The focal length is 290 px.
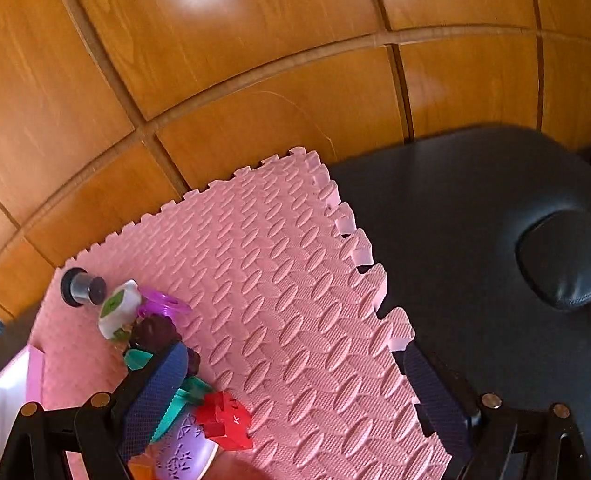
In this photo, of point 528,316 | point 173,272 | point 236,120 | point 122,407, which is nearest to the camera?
point 122,407

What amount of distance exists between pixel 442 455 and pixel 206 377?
186 mm

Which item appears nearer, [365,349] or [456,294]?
[365,349]

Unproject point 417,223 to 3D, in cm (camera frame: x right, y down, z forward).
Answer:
(12.4, -1.8, 27.3)

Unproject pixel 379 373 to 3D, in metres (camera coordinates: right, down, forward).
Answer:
(0.057, 0.088, 0.171)

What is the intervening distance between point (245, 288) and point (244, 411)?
0.119 m

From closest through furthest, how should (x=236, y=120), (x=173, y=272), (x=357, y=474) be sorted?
1. (x=357, y=474)
2. (x=173, y=272)
3. (x=236, y=120)

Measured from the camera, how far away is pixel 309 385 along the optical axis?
0.593 ft

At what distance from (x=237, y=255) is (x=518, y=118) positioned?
610mm

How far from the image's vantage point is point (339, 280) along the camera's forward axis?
0.237 metres

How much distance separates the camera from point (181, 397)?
16.0 centimetres

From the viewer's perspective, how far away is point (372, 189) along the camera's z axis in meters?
0.329

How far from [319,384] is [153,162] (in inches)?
15.53

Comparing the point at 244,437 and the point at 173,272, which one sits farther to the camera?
the point at 173,272

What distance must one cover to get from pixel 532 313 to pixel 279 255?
24.7 cm

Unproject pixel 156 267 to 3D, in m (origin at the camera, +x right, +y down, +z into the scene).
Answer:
(-0.176, 0.032, 0.333)

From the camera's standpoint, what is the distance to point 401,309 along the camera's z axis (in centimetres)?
19.9

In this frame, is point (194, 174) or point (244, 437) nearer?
point (244, 437)

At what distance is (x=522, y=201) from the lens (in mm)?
260

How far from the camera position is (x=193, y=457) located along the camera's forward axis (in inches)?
5.42

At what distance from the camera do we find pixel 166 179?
424 mm

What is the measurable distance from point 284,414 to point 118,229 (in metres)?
0.453

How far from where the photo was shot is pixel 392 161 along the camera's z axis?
370 millimetres
